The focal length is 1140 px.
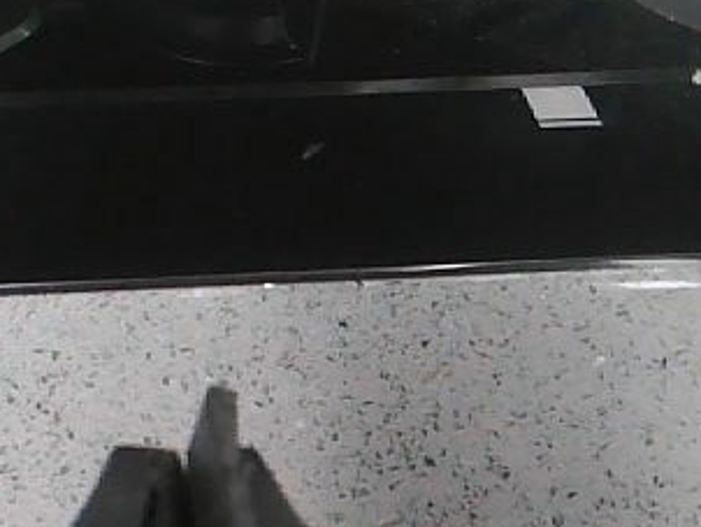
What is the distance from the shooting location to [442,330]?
343 mm

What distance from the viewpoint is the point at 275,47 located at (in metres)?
0.392

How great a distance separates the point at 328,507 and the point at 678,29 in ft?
0.730

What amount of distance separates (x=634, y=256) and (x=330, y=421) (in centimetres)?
11.2

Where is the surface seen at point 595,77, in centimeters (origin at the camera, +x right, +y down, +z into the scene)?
(8.2, -6.3, 40.4)

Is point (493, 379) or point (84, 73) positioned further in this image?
point (84, 73)

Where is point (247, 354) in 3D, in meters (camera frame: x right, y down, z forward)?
(-0.030, 0.026, 0.329)

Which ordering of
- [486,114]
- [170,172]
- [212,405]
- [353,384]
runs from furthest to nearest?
[486,114], [170,172], [353,384], [212,405]

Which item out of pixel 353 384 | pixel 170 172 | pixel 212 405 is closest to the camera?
pixel 212 405

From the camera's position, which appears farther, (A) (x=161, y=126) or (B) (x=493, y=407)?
(A) (x=161, y=126)

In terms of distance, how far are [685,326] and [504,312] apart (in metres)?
0.053

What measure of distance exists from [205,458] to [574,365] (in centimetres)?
24.0

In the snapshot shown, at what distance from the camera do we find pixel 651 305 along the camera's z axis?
14.13 inches

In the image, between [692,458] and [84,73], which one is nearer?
[692,458]

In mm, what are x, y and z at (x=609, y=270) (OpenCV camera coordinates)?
(78, 2, 364)

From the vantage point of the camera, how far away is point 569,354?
34.5 centimetres

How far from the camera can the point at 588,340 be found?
34.8cm

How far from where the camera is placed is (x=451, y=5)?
1.359 feet

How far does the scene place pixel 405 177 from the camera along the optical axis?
36.9 centimetres

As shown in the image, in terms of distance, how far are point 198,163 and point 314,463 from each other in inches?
4.17

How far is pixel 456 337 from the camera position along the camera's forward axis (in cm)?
34.2

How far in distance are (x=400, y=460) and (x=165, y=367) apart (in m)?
0.071

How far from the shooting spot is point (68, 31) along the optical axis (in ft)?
1.258
